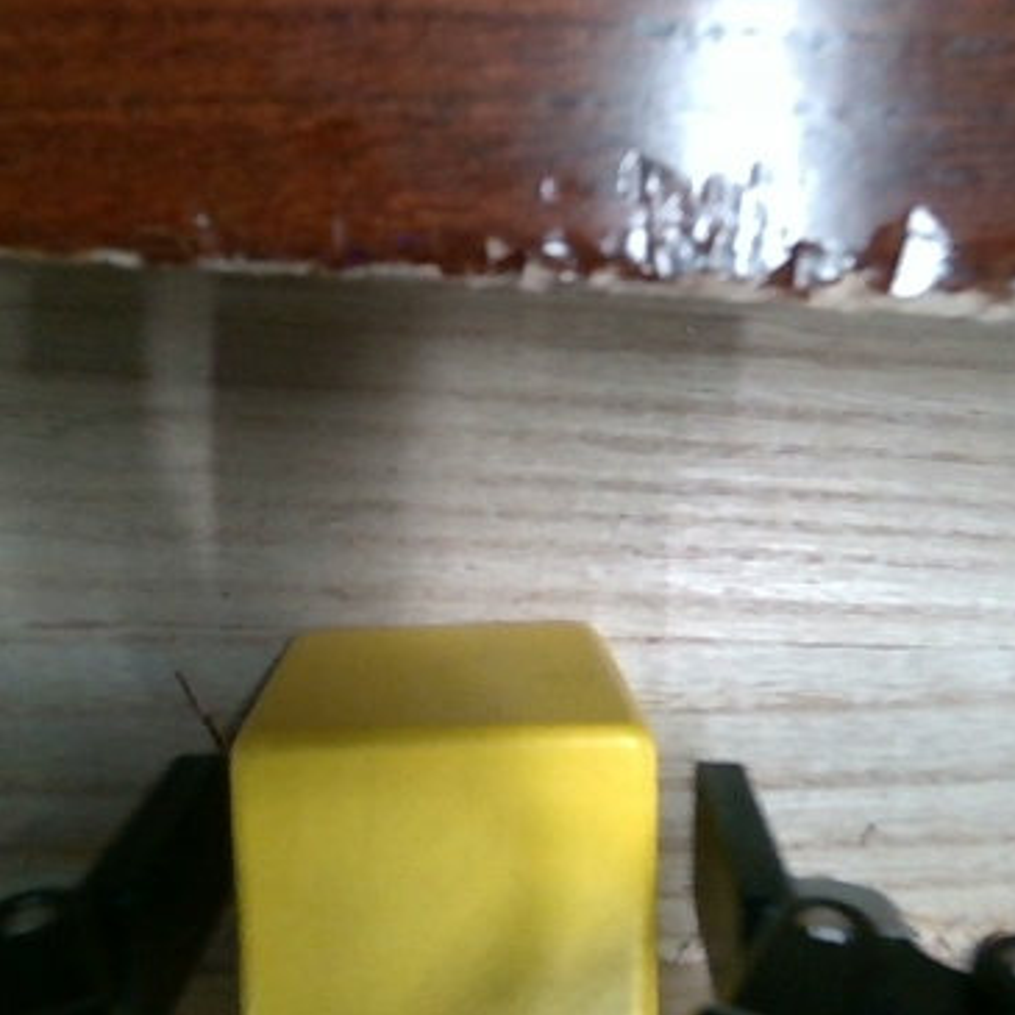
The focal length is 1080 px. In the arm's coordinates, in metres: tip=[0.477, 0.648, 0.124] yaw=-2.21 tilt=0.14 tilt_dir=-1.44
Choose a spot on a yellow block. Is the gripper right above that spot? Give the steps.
Yellow block: at (440, 782)
Going straight down, the gripper lands at: (467, 810)
Offset right in the picture ≈ -0.005 m
Offset up in the picture ≈ 0.020 m
Picture right, in the arm's axes = (cos(yaw), sin(yaw)) = (cos(-2.21), sin(-2.21)) = (-0.597, -0.803)
Picture up, in the arm's axes = (-sin(yaw), cos(yaw)) = (0.803, -0.597)
Move = offset right · picture right + offset up · picture up = -0.005 · (-0.597, -0.803) + 0.020 · (0.803, -0.597) = (0.019, -0.008) m
New position = tip + move = (0.477, 0.648) + (0.019, -0.008) = (0.496, 0.640) m
Distance to move = √(0.019² + (-0.008)²) = 0.021 m
Lined up (within 0.02 m)? 0.021 ≥ 0.02, so no
